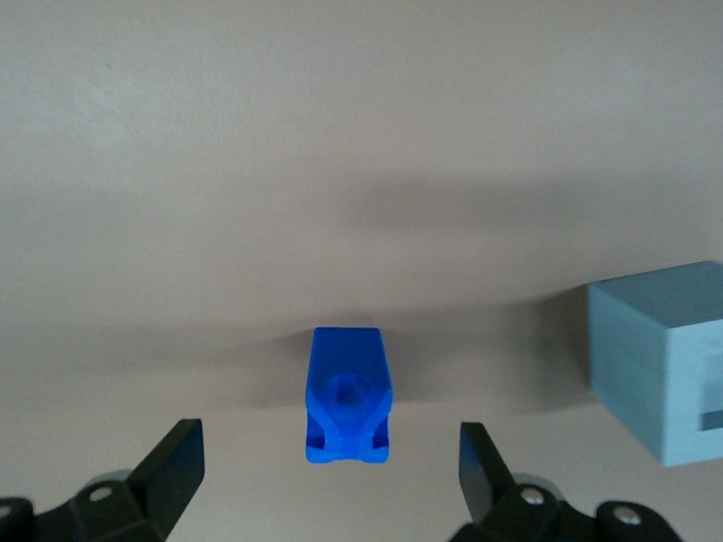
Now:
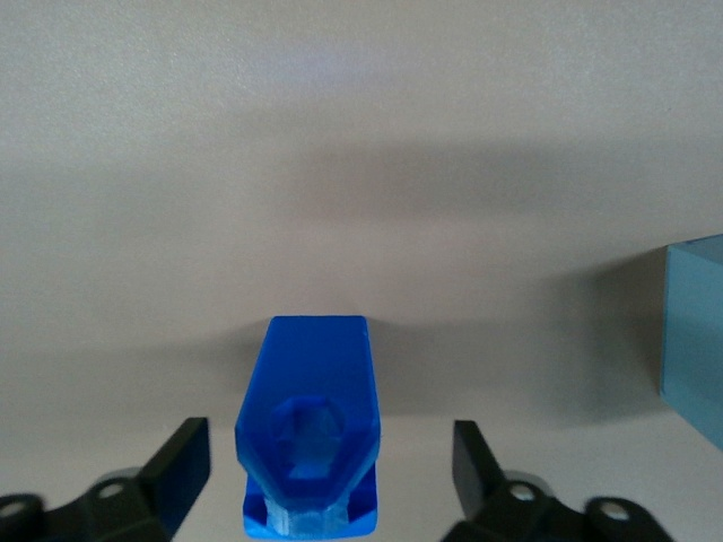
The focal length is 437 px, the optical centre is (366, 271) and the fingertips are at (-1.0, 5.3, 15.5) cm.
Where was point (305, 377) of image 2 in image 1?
[345, 365]
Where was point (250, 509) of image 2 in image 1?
[311, 443]
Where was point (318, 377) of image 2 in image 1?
[352, 365]
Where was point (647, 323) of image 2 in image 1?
[577, 337]
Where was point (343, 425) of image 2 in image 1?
[369, 391]
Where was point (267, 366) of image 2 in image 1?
[319, 358]
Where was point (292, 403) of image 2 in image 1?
[337, 379]
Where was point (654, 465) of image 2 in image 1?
[589, 445]
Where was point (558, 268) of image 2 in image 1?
[513, 296]
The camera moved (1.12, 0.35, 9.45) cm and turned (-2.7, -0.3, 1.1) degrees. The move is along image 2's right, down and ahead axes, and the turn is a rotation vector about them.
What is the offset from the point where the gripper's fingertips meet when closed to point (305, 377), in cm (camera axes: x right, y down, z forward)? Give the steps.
Same point in image 1: (345, 365)
Lens distortion: small
Corrected for the turn = (345, 365) rotated by (2.7, 0.3, -1.1) degrees = (349, 344)
Parallax in x = 349 - 305 = 44 px
Pixels from centre = 349 - 366 = -17 px
Depth = (focal length × move right - pixels from centre × move ahead) / parallax = (437 × 1.12 - (-17) × 9.45) / 44 = (489.44 - (-160.65)) / 44 = 650.09 / 44 = 14.8 cm
Right of the camera = (x - centre x) × depth / focal length = (305 - 366) × 14.8 / 437 = -2.1 cm
Down from the camera = (y - centre y) × depth / focal length = (377 - 271) × 14.8 / 437 = 3.6 cm
From the fingertips = (right, down, depth) - fingertips = (-2.1, 3.6, 14.8) - (-1.0, 5.3, 15.5) = (-1.1, -1.7, -0.7) cm
Would closing now pinch that exact spot? no
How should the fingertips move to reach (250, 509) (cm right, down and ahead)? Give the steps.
Same point in image 1: (311, 443)
Lens distortion: small
Corrected for the turn = (311, 443) rotated by (2.7, 0.3, -1.1) degrees = (317, 421)
Parallax in y = 421 - 509 = -88 px
Pixels from centre = 421 - 271 = 150 px
Depth = (focal length × move down - pixels from centre × move ahead) / parallax = (437 × 0.35 - 150 × 9.45) / (-88) = (152.95 - 1417.5) / (-88) = -1264.55 / (-88) = 14.4 cm
Right of the camera ≈ -3.9 cm
Down from the camera ≈ 8.0 cm
From the fingertips = (right, down, depth) - fingertips = (-3.9, 8.0, 14.4) - (-1.0, 5.3, 15.5) = (-2.9, 2.7, -1.1) cm
Would closing now pinch that exact spot? no
